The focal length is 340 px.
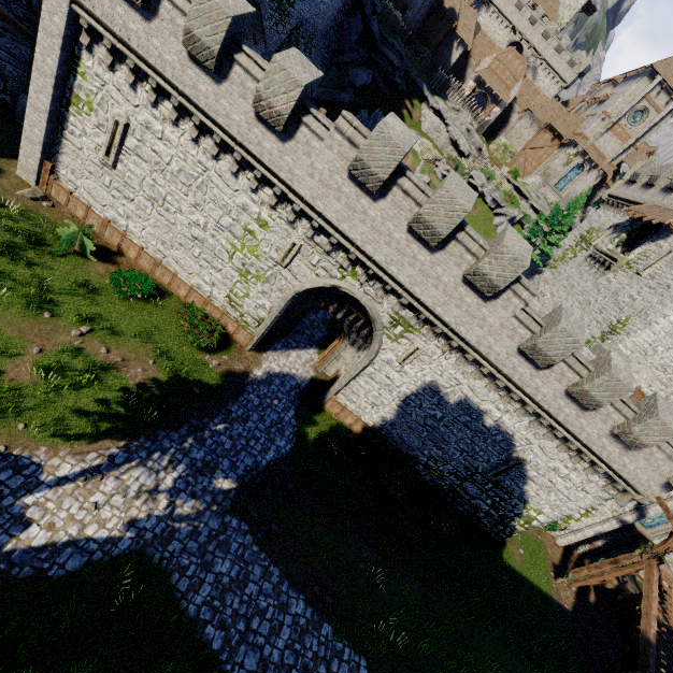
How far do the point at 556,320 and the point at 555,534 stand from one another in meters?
21.1

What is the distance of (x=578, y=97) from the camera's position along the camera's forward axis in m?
62.1

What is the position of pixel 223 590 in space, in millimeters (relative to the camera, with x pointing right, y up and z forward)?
(-3521, -7875, 10705)

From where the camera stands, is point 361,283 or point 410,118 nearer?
point 361,283

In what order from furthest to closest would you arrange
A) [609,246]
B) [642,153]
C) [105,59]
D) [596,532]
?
[642,153]
[609,246]
[596,532]
[105,59]

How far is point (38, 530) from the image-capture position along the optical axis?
30.3ft

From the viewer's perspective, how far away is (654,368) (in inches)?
854

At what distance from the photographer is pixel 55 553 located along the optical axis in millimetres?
9177

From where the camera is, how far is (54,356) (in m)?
12.3

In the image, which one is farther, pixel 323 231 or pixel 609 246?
pixel 609 246

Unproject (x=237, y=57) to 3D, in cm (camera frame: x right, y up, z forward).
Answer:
(-345, 966, 1183)

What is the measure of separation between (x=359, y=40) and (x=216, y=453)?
41255mm

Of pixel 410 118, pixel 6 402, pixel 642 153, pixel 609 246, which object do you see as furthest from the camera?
pixel 642 153

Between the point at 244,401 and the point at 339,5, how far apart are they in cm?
3424

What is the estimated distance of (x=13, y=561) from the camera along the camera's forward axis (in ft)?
28.3

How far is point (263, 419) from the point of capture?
640 inches

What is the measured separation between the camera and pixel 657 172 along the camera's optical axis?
28957mm

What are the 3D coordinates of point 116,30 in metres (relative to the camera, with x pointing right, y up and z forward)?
(-7.93, 11.03, 12.29)

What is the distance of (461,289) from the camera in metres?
14.0

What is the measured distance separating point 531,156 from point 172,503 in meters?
56.5

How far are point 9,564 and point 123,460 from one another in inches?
137

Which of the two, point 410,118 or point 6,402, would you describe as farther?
point 410,118

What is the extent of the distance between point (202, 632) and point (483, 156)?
54578mm
